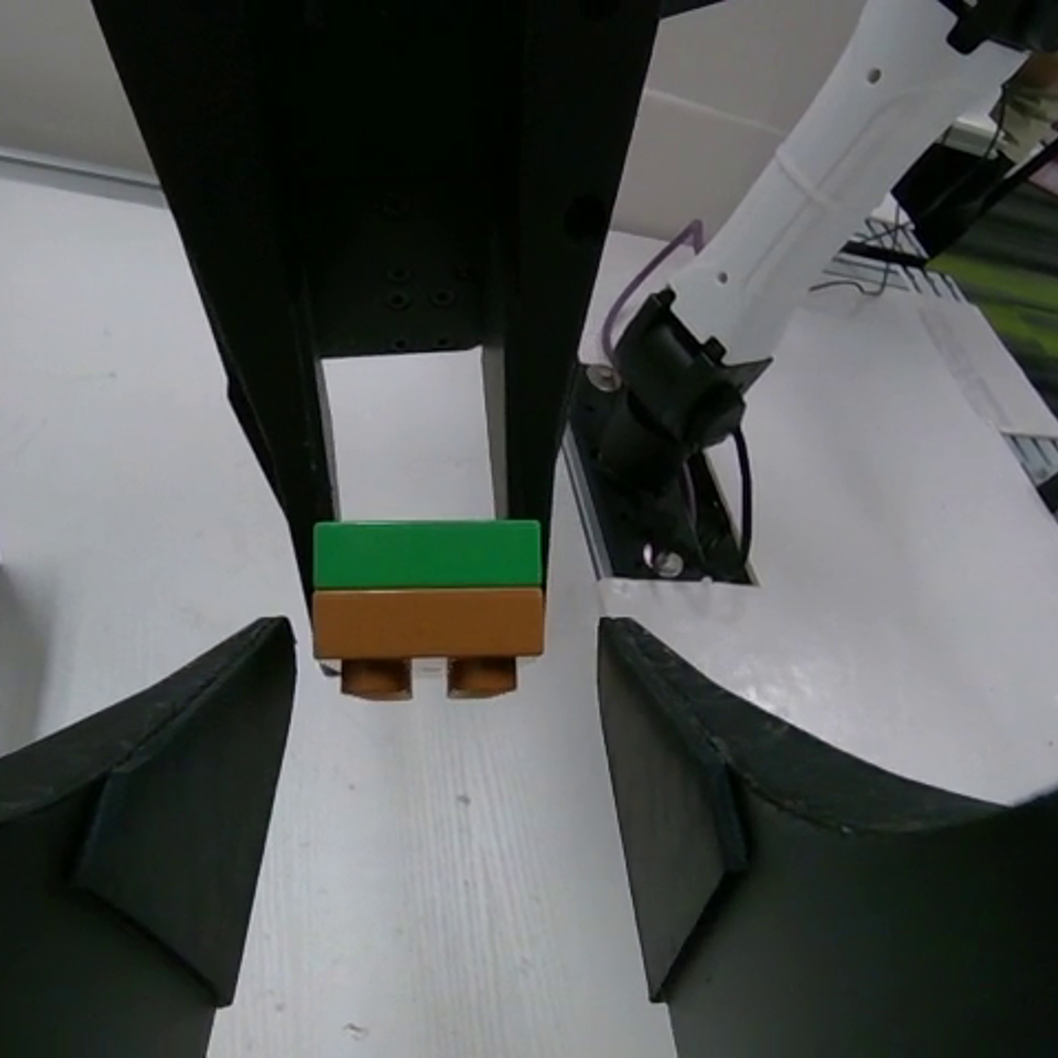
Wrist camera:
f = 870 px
Measure the orange-brown lego seen at (x=426, y=622) for me, longest side. Use meters. No need to be exact. Around 0.03 metres
What depth does the camera see the orange-brown lego seen at (x=426, y=622) at, in meters? No need to be exact. Around 0.12 metres
